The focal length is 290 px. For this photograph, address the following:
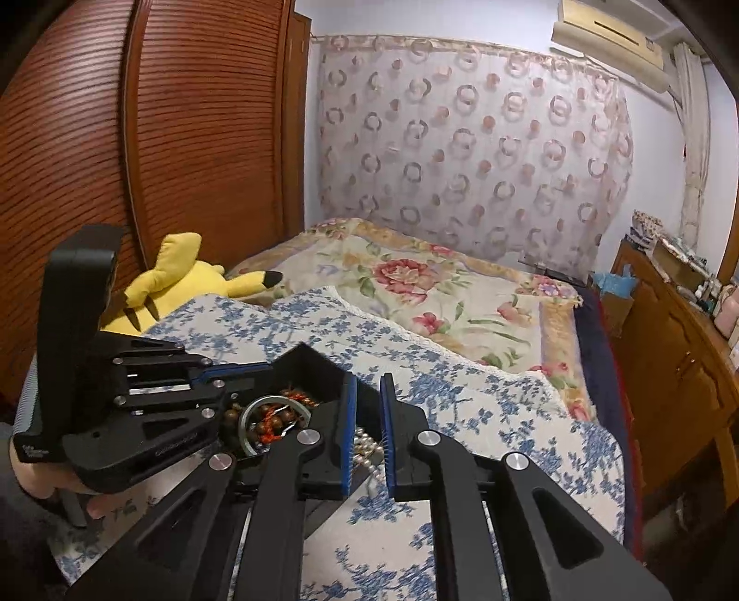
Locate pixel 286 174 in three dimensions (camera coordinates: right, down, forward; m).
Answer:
(-0.411, -0.693, 1.279)

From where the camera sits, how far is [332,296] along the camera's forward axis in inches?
35.33

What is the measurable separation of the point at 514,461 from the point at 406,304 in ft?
2.902

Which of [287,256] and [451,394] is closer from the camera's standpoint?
[451,394]

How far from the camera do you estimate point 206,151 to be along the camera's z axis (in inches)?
30.27

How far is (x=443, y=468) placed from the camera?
0.213 ft

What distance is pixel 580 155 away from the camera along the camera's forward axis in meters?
1.249

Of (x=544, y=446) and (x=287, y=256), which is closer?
(x=544, y=446)

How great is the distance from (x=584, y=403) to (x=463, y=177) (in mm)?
1619

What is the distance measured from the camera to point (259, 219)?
46.06 inches

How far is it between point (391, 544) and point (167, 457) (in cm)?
18.3

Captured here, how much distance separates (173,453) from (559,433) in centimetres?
35.3

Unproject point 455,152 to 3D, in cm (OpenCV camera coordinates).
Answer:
(58.9, -106.9, 163.6)

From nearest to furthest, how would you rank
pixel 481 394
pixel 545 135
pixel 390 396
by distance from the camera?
pixel 390 396, pixel 481 394, pixel 545 135

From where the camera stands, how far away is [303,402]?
26.3 centimetres

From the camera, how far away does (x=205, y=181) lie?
0.823 m

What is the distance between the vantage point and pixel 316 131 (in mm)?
1898
